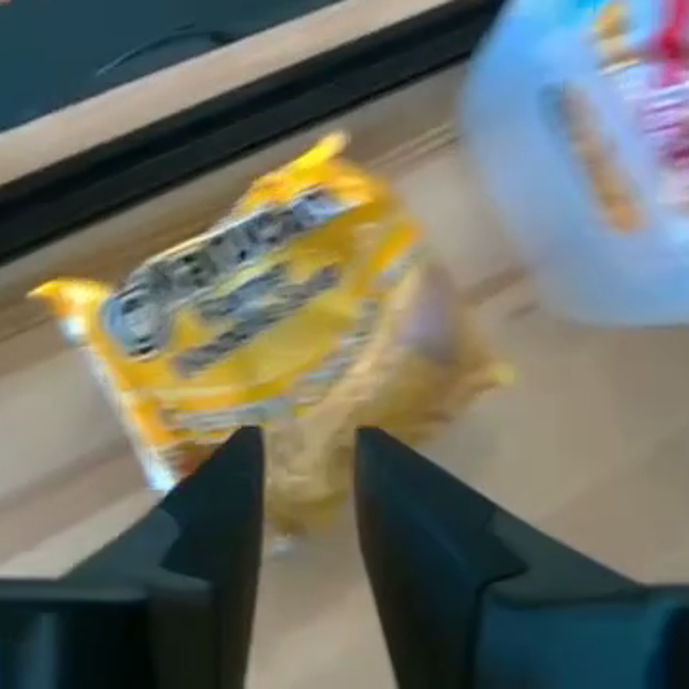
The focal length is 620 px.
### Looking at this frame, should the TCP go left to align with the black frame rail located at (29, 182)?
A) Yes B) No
A) Yes

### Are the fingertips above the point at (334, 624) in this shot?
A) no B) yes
B) yes

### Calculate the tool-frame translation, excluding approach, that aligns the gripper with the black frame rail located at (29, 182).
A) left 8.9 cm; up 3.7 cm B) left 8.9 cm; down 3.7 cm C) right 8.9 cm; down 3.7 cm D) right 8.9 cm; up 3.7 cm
A) left 8.9 cm; up 3.7 cm

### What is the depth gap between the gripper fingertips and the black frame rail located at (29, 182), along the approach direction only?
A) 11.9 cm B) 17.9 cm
A) 11.9 cm

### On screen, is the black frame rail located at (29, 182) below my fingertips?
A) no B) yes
A) no

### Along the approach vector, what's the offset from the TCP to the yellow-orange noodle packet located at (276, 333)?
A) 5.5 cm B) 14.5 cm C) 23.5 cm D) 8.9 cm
D) 8.9 cm

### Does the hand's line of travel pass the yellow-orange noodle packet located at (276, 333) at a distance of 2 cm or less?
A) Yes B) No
A) Yes

